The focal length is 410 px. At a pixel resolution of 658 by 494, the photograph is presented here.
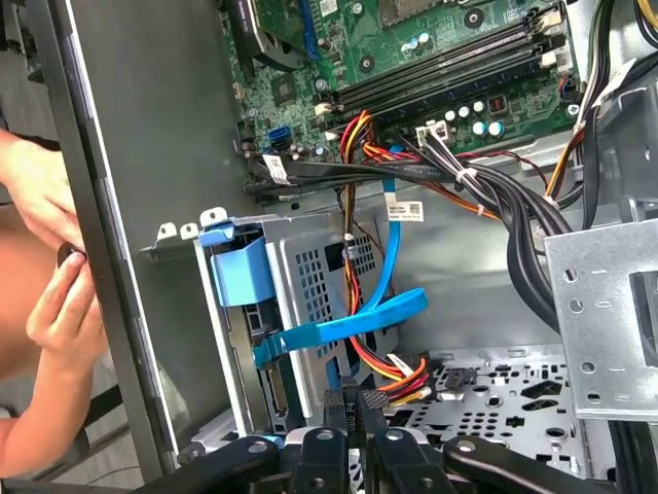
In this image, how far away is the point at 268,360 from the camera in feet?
0.650

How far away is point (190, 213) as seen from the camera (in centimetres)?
27.3

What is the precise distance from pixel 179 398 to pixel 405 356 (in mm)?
174

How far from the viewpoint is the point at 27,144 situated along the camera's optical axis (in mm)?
491

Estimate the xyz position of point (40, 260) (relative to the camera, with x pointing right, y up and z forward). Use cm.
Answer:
(-49.0, -1.6, 69.2)

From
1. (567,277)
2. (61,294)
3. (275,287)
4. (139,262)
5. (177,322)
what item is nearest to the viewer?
(567,277)

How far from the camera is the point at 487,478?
95 millimetres

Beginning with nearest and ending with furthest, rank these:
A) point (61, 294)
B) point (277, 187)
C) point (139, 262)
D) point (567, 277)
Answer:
1. point (567, 277)
2. point (139, 262)
3. point (277, 187)
4. point (61, 294)

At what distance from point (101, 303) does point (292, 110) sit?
20.1 cm

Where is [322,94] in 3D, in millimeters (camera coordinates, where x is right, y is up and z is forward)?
(-3, 116, 301)

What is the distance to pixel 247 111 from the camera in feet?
1.136

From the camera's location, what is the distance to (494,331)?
0.295 meters

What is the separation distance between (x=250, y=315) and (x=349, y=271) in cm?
8.2

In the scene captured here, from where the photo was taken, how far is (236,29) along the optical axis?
332mm

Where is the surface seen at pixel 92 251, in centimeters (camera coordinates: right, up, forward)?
(-12.6, 0.0, 21.7)

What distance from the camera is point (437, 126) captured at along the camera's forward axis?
25.2 cm

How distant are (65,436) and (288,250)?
55.7 cm

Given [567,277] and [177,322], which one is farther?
[177,322]

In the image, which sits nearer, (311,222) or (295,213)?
(311,222)

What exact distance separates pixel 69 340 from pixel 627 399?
1.613 feet

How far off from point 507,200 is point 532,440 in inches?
4.58

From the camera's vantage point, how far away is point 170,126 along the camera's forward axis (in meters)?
0.270

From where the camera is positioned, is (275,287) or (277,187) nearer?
(275,287)
